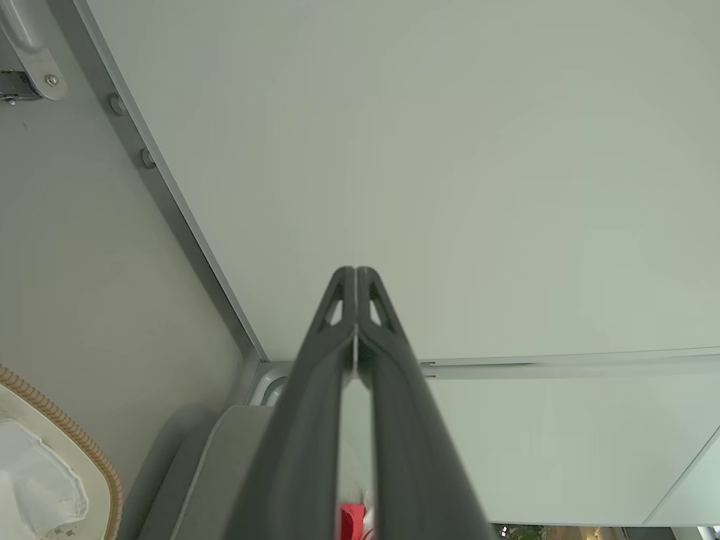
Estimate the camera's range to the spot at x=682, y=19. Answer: Roughly 40.1 centimetres from the viewpoint.
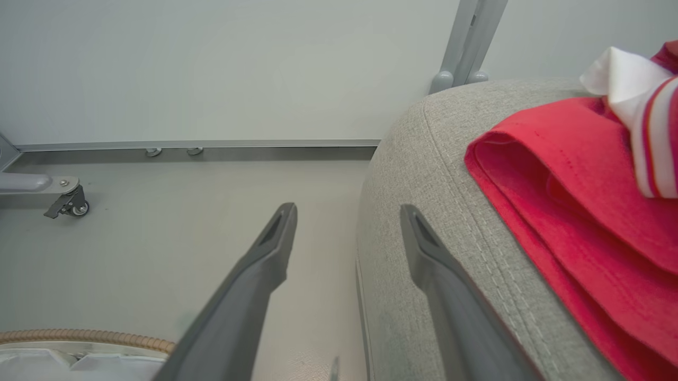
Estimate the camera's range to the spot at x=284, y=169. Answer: Roughly 62.0 centimetres from the viewpoint.
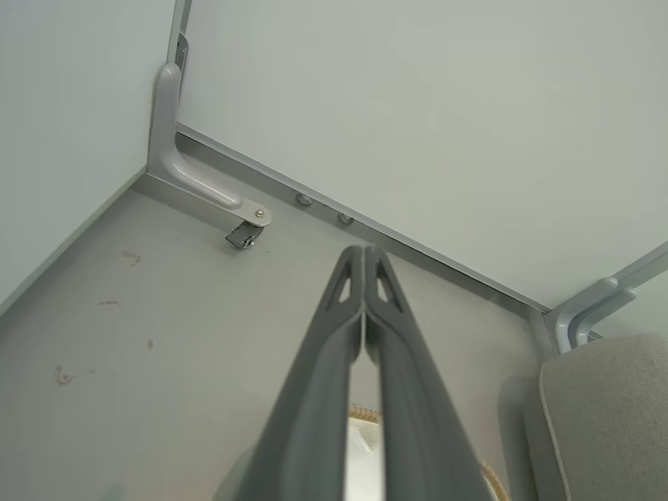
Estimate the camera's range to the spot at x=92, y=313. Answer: Roughly 46.9 centimetres from the viewpoint.
